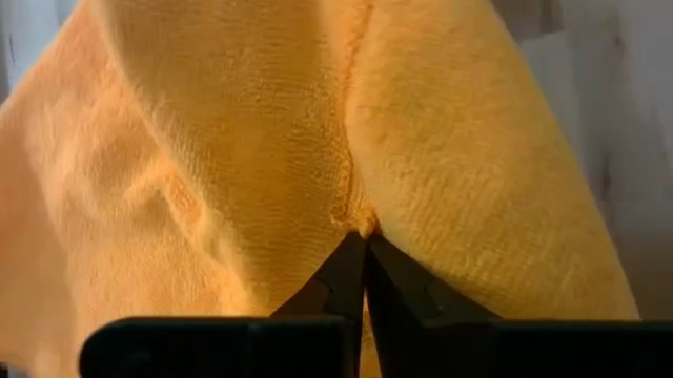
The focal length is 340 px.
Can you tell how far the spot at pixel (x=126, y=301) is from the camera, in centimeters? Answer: 14 centimeters.
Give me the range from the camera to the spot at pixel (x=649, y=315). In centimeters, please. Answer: 8 centimeters.
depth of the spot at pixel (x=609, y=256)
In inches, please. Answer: 3 inches.
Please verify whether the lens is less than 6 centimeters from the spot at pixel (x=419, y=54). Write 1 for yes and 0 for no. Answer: 0
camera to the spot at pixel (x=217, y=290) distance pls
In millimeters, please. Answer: 125 millimeters.
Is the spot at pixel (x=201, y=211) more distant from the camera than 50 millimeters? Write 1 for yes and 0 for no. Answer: 1
